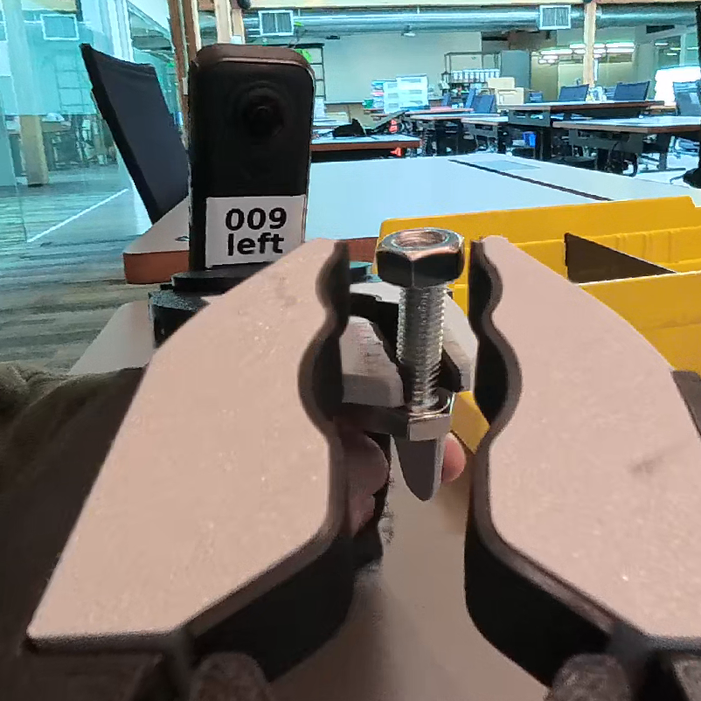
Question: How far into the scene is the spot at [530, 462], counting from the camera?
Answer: Close to 8 cm.

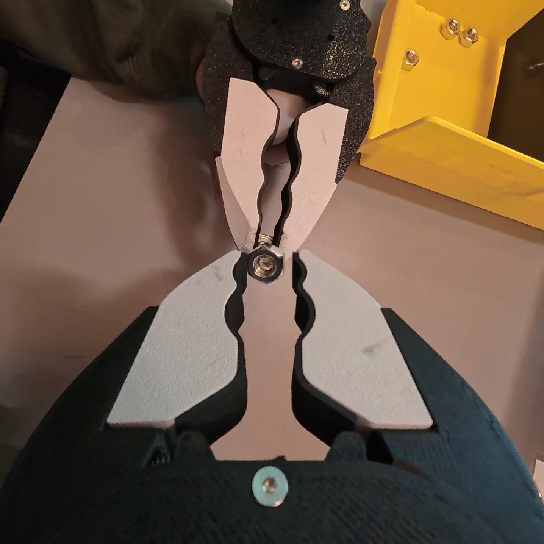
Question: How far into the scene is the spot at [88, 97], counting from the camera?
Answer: Close to 25 cm.

